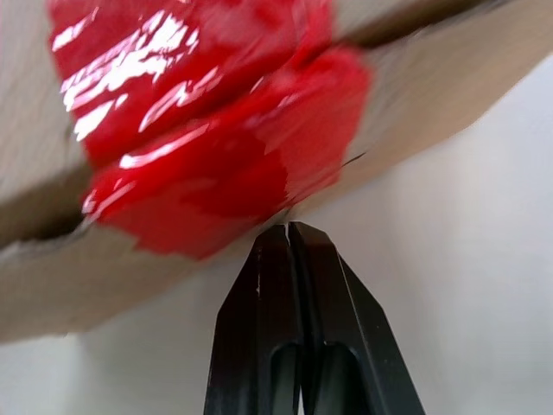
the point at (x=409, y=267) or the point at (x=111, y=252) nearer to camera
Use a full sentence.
In the depth comparison of the point at (x=409, y=267) and the point at (x=111, y=252), the closer one is the point at (x=111, y=252).
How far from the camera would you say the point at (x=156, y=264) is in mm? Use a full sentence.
In camera coordinates, the point at (x=156, y=264) has a depth of 73 millimeters.
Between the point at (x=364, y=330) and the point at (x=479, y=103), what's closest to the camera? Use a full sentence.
Of the point at (x=364, y=330) and the point at (x=479, y=103), nearest the camera position is the point at (x=364, y=330).
